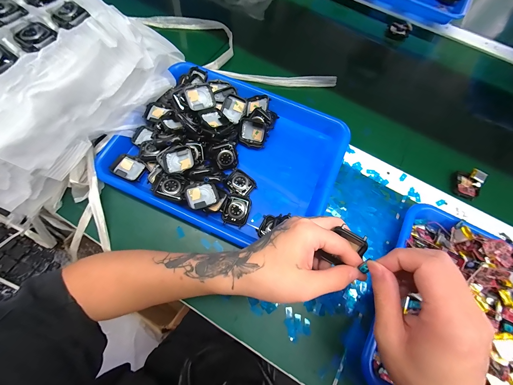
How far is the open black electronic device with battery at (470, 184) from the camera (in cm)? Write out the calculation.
Opposite edges: (453, 176), (488, 176)
Physical size ≈ 5.8 cm
Size in the image = 488 - 453 = 35 px
Focal length ≈ 220 px
Distance = focal length · physical size / size in the image = 220 · 5.8 / 35 = 36.5 cm
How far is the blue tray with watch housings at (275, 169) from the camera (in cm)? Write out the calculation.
Opposite edges: (114, 136), (320, 215)
Physical size ≈ 34.5 cm
Size in the image = √((320 - 114)² + (215 - 136)²) = 221 px
Distance = focal length · physical size / size in the image = 220 · 34.5 / 221 = 34.3 cm
